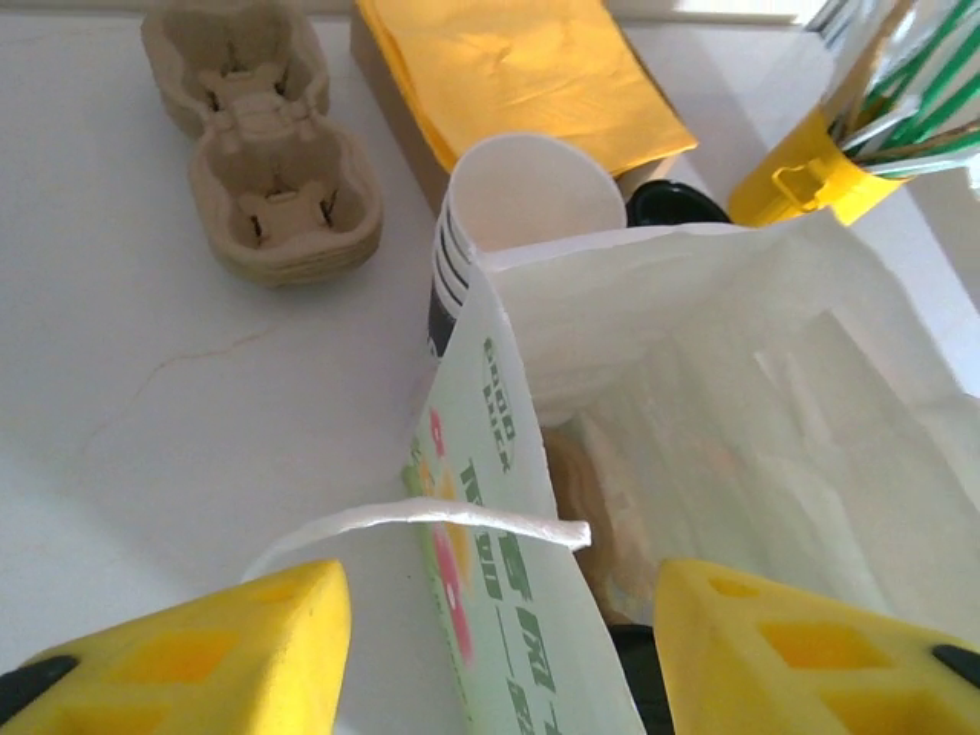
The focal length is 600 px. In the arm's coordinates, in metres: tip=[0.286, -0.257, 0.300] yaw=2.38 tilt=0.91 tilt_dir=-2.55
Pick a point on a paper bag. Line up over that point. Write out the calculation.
Paper bag: at (757, 391)
Where the gripper would land: (367, 627)
Error right in the picture ≈ 0.120 m
Error up in the picture ≈ 0.076 m
Picture right, in the arm's axes = (cos(yaw), sin(yaw)) = (cos(2.38), sin(2.38)) = (-0.724, 0.690)
Picture up, in the arm's axes = (-sin(yaw), cos(yaw)) = (-0.690, -0.724)
Move = error right × picture right + error up × picture up = 0.120 × (-0.724, 0.690) + 0.076 × (-0.690, -0.724) = (-0.139, 0.028) m
Target = tip + move = (0.286, -0.257) + (-0.139, 0.028) = (0.147, -0.229) m
Distance to move = √((-0.139)² + 0.028²) = 0.142 m
Lined up before moving (within 0.02 m)? 0.142 ≥ 0.02, so no
